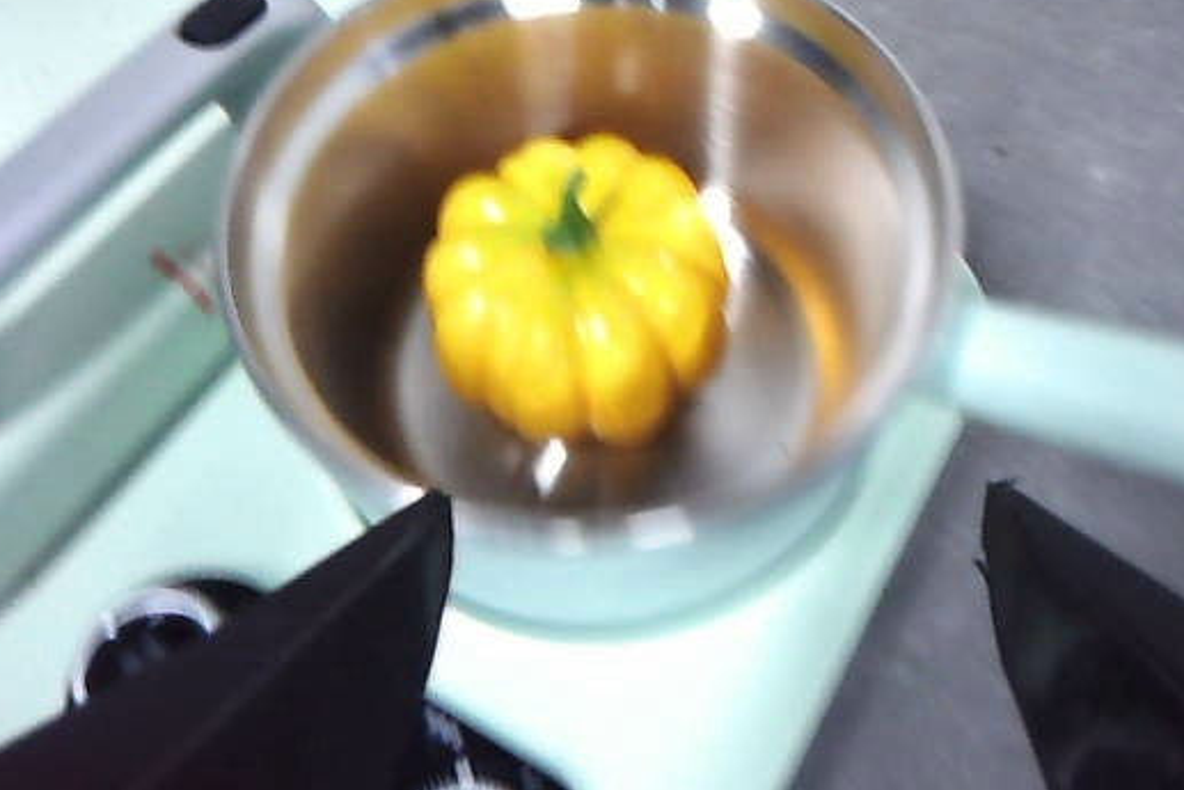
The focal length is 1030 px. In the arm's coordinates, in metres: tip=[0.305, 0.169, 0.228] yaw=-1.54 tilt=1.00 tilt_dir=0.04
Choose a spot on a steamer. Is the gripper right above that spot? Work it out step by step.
Steamer: pixel (628, 562)
Going straight down, the gripper lands at: (717, 767)
Error right in the picture ≈ -0.016 m
Error up in the picture ≈ 0.021 m
Picture right, in the arm's axes = (cos(yaw), sin(yaw)) = (cos(-1.54), sin(-1.54)) = (0.031, -1.000)
Picture up, in the arm's axes = (-sin(yaw), cos(yaw)) = (1.000, 0.031)
Move = error right * picture right + error up * picture up = -0.016 * (0.031, -1.000) + 0.021 * (1.000, 0.031) = (0.021, 0.017) m
Goal = tip + move = (0.305, 0.169) + (0.021, 0.017) = (0.326, 0.186) m
Distance to move = sqrt(0.021^2 + 0.017^2) = 0.027 m
Lined up (within 0.02 m)? 0.027 >= 0.02, so no
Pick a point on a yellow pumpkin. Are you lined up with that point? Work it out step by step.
Yellow pumpkin: pixel (575, 282)
Going straight down, the gripper lands at: (717, 767)
Error right in the picture ≈ -0.035 m
Error up in the picture ≈ 0.096 m
Picture right, in the arm's axes = (cos(yaw), sin(yaw)) = (cos(-1.54), sin(-1.54)) = (0.031, -1.000)
Picture up, in the arm's axes = (-sin(yaw), cos(yaw)) = (1.000, 0.031)
Move = error right * picture right + error up * picture up = -0.035 * (0.031, -1.000) + 0.096 * (1.000, 0.031) = (0.095, 0.038) m
Goal = tip + move = (0.305, 0.169) + (0.095, 0.038) = (0.400, 0.207) m
Distance to move = sqrt(0.095^2 + 0.038^2) = 0.102 m
Lined up (within 0.02 m)? 0.102 >= 0.02, so no
